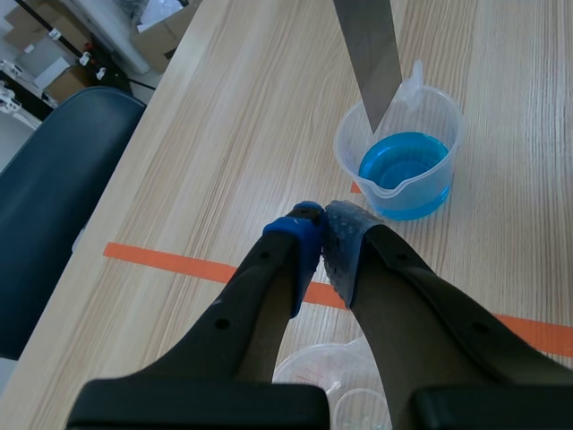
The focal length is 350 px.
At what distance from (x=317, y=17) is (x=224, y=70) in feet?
0.518

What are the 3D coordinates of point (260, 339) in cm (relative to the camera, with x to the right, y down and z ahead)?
(-0.6, 2.5, 7.4)

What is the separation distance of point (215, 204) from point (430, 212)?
0.242 metres

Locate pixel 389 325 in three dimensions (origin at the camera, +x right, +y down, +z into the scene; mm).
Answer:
(26, 27, 92)

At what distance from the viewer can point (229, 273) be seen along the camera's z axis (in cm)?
37.1

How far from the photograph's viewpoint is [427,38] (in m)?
0.405

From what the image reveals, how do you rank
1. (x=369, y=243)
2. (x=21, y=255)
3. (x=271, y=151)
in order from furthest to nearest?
(x=21, y=255) → (x=271, y=151) → (x=369, y=243)

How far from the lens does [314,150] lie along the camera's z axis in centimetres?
39.9

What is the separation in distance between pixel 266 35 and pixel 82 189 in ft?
1.266

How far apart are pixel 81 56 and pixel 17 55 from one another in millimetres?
465

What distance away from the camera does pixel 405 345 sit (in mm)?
84

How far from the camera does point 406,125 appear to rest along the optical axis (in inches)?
12.34

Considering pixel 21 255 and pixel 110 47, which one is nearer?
pixel 21 255

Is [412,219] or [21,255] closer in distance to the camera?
[412,219]

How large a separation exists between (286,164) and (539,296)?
0.885ft

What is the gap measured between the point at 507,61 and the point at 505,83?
30mm

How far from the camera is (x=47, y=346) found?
43.5cm

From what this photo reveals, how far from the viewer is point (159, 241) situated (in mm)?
434

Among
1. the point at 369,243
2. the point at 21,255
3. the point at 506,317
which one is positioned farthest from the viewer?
the point at 21,255

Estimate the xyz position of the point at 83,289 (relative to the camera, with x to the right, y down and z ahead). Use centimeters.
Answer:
(-26.6, 8.9, 45.2)

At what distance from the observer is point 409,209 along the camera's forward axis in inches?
11.33

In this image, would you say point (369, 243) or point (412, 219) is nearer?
point (369, 243)

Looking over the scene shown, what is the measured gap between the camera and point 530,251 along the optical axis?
0.884ft
